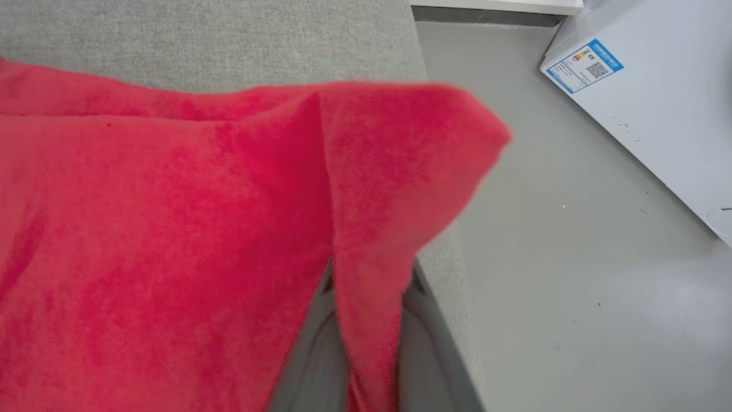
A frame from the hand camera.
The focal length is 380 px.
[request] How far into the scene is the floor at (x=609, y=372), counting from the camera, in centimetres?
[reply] Approx. 65.7 cm.
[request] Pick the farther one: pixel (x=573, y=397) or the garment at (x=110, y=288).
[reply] Pixel (x=573, y=397).
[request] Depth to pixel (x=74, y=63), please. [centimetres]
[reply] Approx. 16.6 cm.
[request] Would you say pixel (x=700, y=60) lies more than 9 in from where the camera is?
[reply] Yes.
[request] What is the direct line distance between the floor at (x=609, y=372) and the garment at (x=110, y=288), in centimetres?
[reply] Approx. 79.1 cm.
